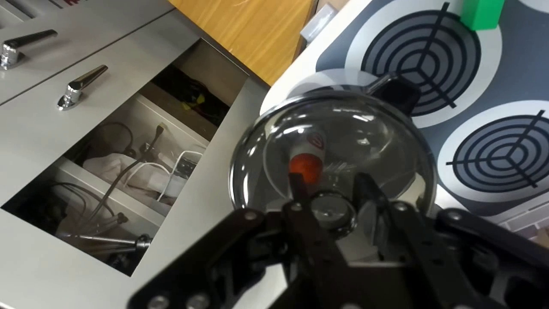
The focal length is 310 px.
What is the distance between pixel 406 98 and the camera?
219 mm

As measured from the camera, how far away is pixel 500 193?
12.64 inches

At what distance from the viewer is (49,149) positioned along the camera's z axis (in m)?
0.491

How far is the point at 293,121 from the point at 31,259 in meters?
0.435

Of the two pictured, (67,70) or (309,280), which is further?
(67,70)

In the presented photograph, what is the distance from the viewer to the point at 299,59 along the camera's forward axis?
0.895ft

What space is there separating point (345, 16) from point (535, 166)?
229 mm

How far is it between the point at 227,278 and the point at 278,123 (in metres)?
0.097

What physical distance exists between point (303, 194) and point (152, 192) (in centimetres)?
67.1

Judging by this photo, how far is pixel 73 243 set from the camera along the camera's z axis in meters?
0.575

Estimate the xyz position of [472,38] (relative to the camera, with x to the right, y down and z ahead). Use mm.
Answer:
(151, -89, 240)

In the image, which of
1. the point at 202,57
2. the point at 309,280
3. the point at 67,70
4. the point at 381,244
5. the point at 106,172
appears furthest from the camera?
the point at 202,57

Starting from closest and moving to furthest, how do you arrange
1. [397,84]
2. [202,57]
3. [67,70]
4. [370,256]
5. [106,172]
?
[370,256], [397,84], [67,70], [106,172], [202,57]

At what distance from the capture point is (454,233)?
116 millimetres

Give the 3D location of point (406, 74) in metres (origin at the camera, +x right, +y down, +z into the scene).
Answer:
(0.111, -0.068, 0.264)

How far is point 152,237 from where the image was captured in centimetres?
60.4

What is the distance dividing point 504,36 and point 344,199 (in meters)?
0.189

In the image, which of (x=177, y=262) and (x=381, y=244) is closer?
(x=177, y=262)

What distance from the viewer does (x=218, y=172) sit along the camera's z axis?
690 millimetres

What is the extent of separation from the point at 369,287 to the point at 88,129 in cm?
58.8

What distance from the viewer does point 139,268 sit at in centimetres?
47.5

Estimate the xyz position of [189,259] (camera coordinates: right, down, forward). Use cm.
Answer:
(-2.6, 3.1, 9.5)

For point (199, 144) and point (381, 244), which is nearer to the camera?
point (381, 244)
